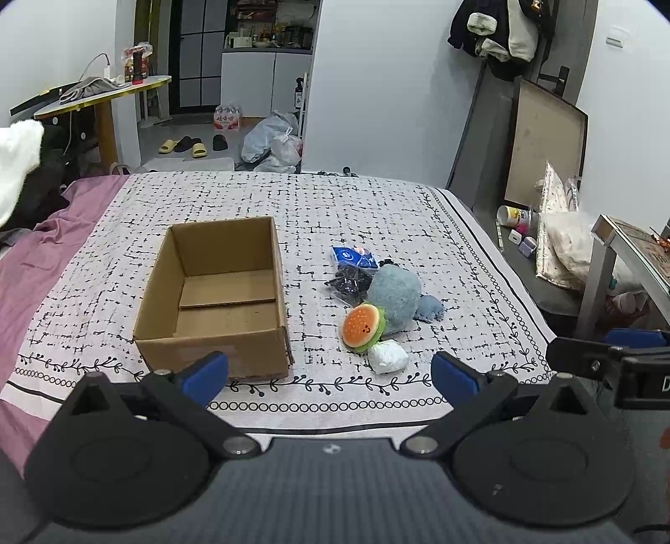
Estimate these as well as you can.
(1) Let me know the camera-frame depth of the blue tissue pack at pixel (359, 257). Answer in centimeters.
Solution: 52.4 centimeters
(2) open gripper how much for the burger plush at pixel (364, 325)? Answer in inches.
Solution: 2.0 inches
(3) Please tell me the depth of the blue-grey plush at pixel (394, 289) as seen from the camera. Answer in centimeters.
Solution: 40.3 centimeters
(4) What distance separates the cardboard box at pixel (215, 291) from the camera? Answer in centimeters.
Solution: 43.1 centimeters
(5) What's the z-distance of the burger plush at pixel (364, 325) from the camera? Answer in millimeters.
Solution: 381 millimeters
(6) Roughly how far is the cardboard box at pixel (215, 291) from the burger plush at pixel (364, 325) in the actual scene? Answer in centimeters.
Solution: 21.8 centimeters
